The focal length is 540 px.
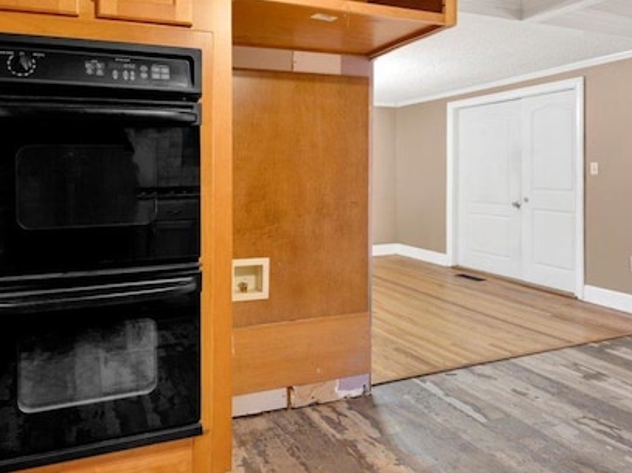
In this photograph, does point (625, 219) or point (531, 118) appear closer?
point (625, 219)

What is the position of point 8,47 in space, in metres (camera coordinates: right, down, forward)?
(-0.89, -0.55, 1.49)

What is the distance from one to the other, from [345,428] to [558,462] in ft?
2.94

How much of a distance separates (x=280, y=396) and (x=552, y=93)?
14.0ft

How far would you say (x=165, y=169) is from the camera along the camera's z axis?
171 cm

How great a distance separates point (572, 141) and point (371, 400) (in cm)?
363

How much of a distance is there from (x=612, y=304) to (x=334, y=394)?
3245mm

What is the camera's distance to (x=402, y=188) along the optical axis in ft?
25.3

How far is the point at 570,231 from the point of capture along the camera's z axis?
5.34 metres

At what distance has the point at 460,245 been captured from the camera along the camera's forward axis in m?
6.83

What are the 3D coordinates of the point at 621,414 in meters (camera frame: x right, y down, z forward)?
(1.50, 0.87, 2.79)

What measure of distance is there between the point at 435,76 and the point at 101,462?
4.90 metres

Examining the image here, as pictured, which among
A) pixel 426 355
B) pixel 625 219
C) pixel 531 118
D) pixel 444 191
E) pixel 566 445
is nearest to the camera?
pixel 566 445

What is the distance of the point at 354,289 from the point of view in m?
2.84

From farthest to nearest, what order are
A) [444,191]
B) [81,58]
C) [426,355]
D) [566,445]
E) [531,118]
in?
[444,191]
[531,118]
[426,355]
[566,445]
[81,58]

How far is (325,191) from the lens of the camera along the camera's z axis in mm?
2737

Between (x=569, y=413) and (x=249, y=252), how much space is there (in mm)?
1777

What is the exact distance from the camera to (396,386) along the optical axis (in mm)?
3098

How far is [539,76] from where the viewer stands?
5.48m

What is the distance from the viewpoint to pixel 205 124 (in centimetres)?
177

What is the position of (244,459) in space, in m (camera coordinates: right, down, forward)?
(-0.30, 0.94, 2.30)

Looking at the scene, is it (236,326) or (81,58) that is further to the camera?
(236,326)
